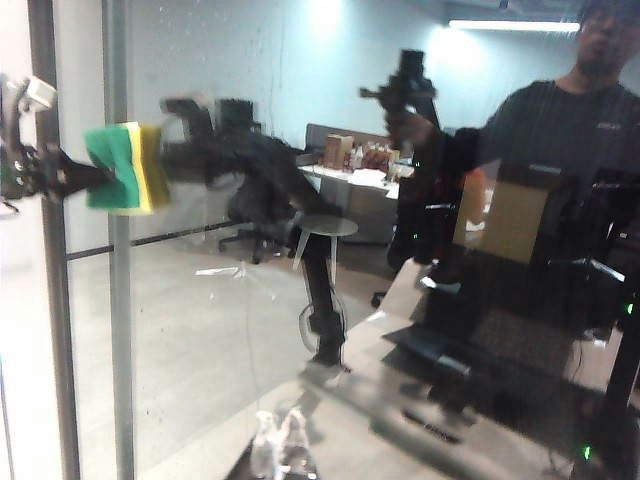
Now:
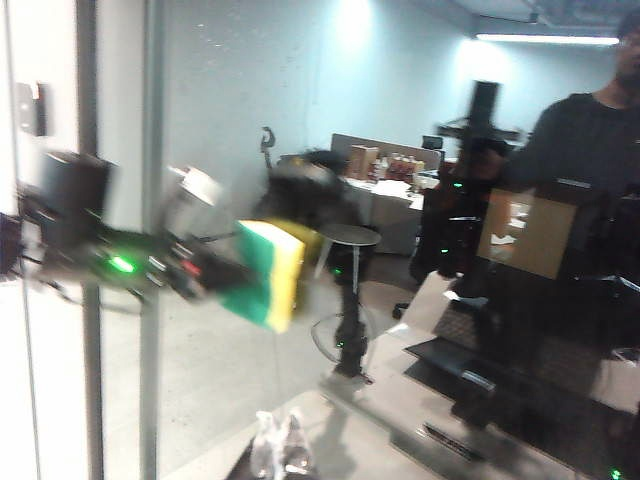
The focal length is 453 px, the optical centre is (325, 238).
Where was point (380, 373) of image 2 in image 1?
[358, 361]
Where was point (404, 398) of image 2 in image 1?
[382, 385]
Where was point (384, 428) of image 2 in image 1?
[363, 415]
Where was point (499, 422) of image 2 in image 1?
[475, 405]
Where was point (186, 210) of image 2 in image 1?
moved
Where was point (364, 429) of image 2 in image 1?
[343, 417]
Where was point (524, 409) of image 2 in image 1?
[499, 391]
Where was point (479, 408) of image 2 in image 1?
[456, 392]
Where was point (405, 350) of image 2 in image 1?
[382, 338]
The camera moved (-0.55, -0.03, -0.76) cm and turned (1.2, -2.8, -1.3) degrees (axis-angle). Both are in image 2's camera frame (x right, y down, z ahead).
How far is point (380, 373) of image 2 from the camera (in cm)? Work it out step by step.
Match in image 1: (358, 361)
Lens distortion: small
With the camera's turn undone = (358, 361) rotated by (-1.2, 2.8, 1.3) degrees = (378, 373)
Parallax in x = 378 − 380 = -2 px, too small to triangulate
Depth by eye ≈ 121.7 cm
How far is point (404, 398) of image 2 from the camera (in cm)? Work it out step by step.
Match in image 1: (382, 385)
Lens distortion: small
With the camera's turn undone = (382, 385) rotated by (-1.2, 2.8, 1.3) degrees = (402, 398)
Parallax in x = 402 − 404 = -2 px, too small to triangulate
Depth by eye ≈ 112.9 cm
